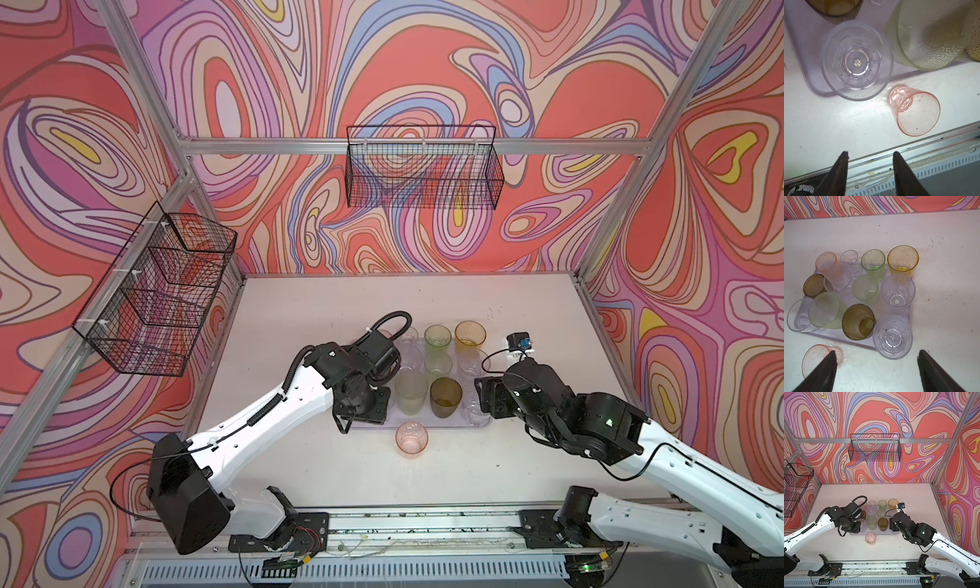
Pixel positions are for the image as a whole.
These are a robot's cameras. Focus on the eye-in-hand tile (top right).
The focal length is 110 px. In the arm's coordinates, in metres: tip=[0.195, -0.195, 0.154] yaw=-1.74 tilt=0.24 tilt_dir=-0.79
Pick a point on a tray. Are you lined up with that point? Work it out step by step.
Tray: pixel (807, 51)
Going straight down, the gripper lands at: (859, 101)
Gap right in the image ≈ -0.088 m
Gap up in the image ≈ 0.095 m
Image right, in the arm's axes = (cos(yaw), sin(yaw)) = (cos(-1.74), sin(-1.74)) = (-0.168, -0.986)
Image up, in the arm's axes = (-sin(yaw), cos(yaw)) = (0.986, -0.168)
Move = gap right × image right + gap up × image up = -0.088 × (-0.168, -0.986) + 0.095 × (0.986, -0.168) = (0.108, 0.071) m
Target = tip + move = (0.195, -0.195) + (0.108, 0.071) = (0.303, -0.124) m
Distance to move = √(0.108² + 0.071²) = 0.129 m
Lined up (within 0.02 m)? 0.129 ≥ 0.02, so no
